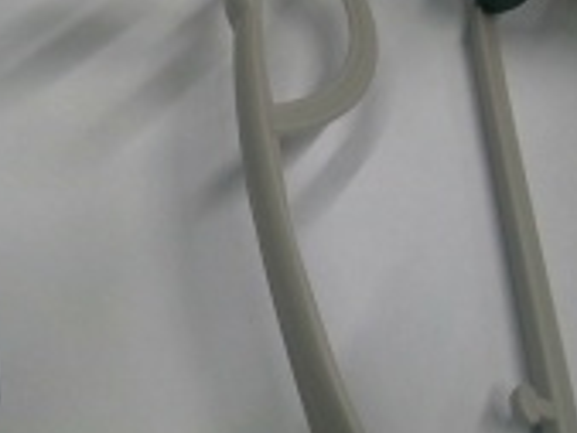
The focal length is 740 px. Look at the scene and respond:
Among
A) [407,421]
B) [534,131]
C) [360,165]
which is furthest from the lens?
[534,131]

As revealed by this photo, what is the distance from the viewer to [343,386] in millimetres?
178

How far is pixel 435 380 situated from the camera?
0.612ft

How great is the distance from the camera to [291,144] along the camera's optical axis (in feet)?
0.75

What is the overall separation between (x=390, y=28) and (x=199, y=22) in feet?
0.23

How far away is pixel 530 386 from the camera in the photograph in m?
0.19

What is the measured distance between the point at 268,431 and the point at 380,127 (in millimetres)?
111

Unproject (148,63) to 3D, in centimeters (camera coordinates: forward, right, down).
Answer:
(23.8, -4.5, -4.9)

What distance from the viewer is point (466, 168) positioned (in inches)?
9.36

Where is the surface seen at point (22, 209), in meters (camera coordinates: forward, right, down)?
(0.193, -0.069, -0.002)

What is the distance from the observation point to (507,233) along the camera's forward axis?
0.22 m

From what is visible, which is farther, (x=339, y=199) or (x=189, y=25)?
(x=189, y=25)

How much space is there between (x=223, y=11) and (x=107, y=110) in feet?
0.22

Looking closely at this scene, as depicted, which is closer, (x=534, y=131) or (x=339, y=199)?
(x=339, y=199)

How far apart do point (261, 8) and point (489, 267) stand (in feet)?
0.40

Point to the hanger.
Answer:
(288,301)

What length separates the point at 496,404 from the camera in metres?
0.19

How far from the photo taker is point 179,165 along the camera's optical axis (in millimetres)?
214
